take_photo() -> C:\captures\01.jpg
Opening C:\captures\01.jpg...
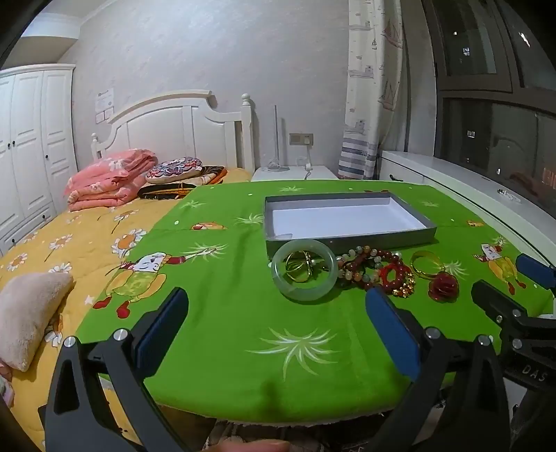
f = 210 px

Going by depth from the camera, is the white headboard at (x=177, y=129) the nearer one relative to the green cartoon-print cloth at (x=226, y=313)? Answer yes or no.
no

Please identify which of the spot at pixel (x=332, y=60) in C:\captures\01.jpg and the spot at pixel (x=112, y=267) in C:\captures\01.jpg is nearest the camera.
the spot at pixel (x=112, y=267) in C:\captures\01.jpg

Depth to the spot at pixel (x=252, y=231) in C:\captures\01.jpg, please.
15 inches

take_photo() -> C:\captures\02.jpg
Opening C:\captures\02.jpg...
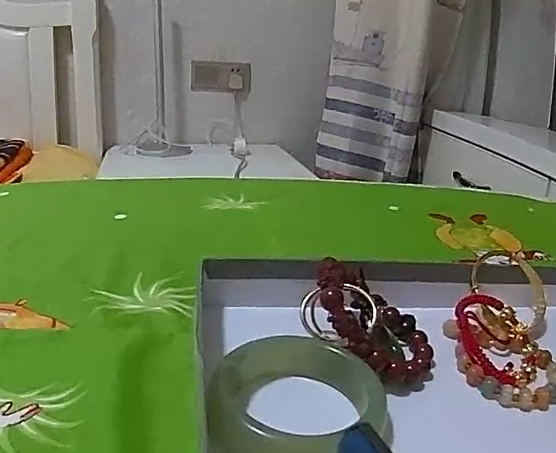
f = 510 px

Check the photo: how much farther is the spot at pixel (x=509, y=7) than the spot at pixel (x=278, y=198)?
22 inches

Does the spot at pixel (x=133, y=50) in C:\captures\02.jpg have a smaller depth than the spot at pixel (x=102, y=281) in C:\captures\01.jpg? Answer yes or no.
no

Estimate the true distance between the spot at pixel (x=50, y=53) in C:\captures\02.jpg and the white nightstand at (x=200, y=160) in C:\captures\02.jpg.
21 inches

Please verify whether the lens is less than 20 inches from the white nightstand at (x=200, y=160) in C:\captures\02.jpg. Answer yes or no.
no

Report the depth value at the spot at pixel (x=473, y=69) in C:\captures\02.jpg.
43 inches

